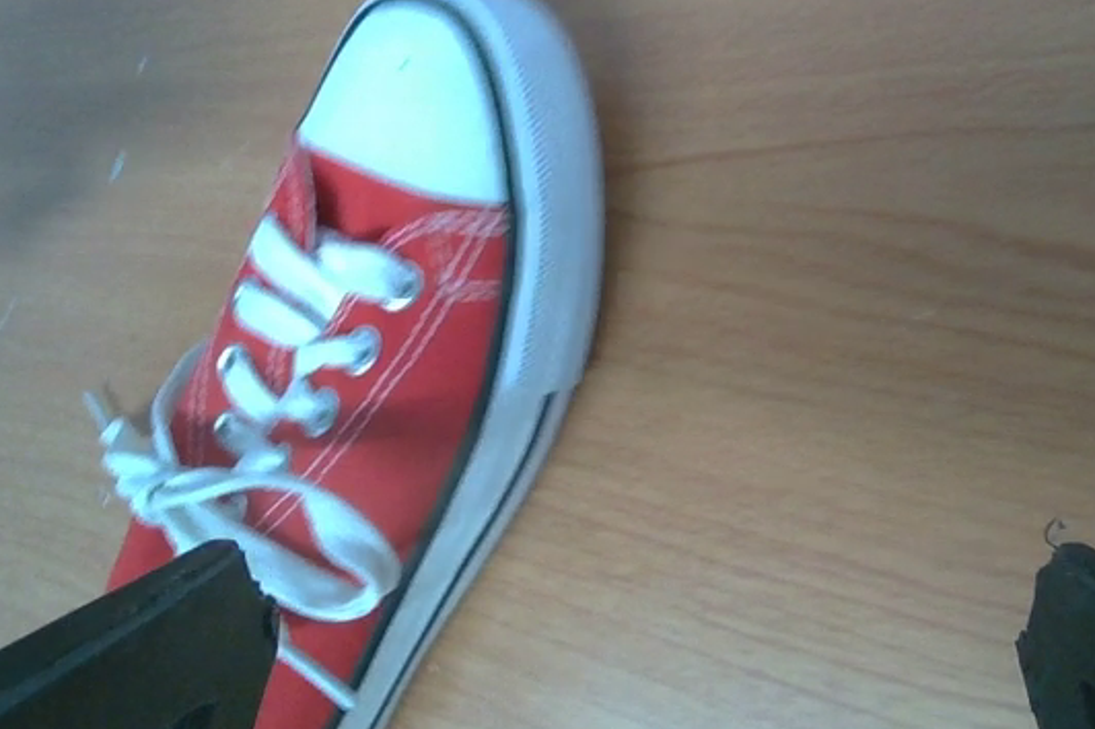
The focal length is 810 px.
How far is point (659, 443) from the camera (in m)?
0.185
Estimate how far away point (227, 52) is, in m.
0.282
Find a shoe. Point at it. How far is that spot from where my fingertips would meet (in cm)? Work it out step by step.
Where the fingertips would meet: at (643, 587), depth ≈ 9.5 cm
Shoe: at (361, 425), depth ≈ 16.7 cm
Forward = object depth - fingertip depth = 16.7 - 9.5 = 7.2 cm
Right of the fingertips ≈ -5.8 cm
Down from the fingertips ≈ -0.8 cm
Total distance = √(forward² + right² + down²) = √(7.2² + (-5.8)² + (-0.8)²) = 9.3 cm
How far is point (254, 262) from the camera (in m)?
0.188
